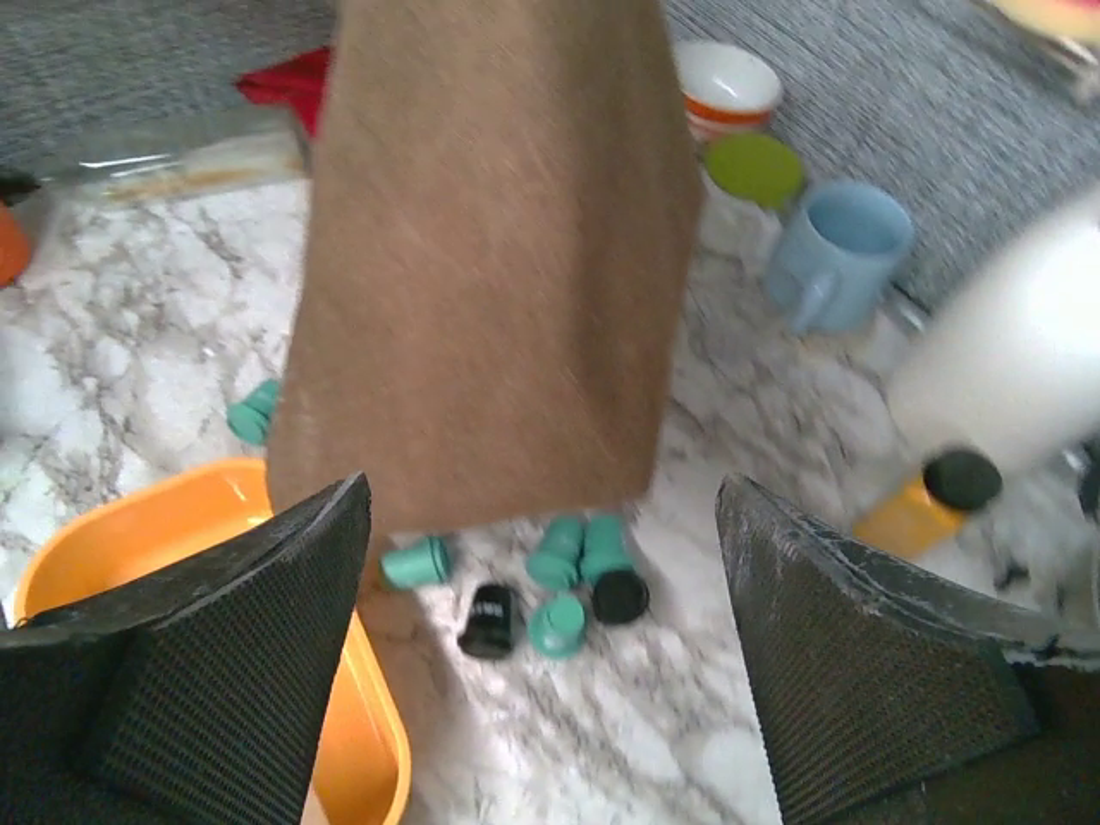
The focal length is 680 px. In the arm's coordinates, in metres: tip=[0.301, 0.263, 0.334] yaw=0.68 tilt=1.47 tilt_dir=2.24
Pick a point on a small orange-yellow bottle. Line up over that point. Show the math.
Small orange-yellow bottle: at (925, 511)
Spot straight below the gripper: (496, 735)
Gap right in the image ~ 0.263 m
Gap up in the image ~ 0.119 m
Image right, in the arm's axes = (cos(yaw), sin(yaw)) = (cos(0.68), sin(0.68)) = (0.778, 0.629)
Image up, in the arm's axes = (-sin(yaw), cos(yaw)) = (-0.629, 0.778)
Move = gap right * image right + gap up * image up = 0.263 * (0.778, 0.629) + 0.119 * (-0.629, 0.778) = (0.130, 0.258) m
Target = tip + move = (0.301, 0.263) + (0.130, 0.258) = (0.431, 0.521) m
Distance to move = sqrt(0.130**2 + 0.258**2) = 0.289 m
Lined up to begin with (within 0.02 m)? 0.289 >= 0.02, so no
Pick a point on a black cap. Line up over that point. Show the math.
Black cap: at (621, 593)
Spot straight below the gripper: (496, 735)
Gap right in the image ~ 0.073 m
Gap up in the image ~ 0.075 m
Image right, in the arm's axes = (cos(yaw), sin(yaw)) = (cos(0.68), sin(0.68)) = (0.778, 0.629)
Image up, in the arm's axes = (-sin(yaw), cos(yaw)) = (-0.629, 0.778)
Move = gap right * image right + gap up * image up = 0.073 * (0.778, 0.629) + 0.075 * (-0.629, 0.778) = (0.010, 0.104) m
Target = tip + move = (0.301, 0.263) + (0.010, 0.104) = (0.311, 0.367) m
Distance to move = sqrt(0.010**2 + 0.104**2) = 0.104 m
Lined up to begin with (within 0.02 m)? 0.104 >= 0.02, so no
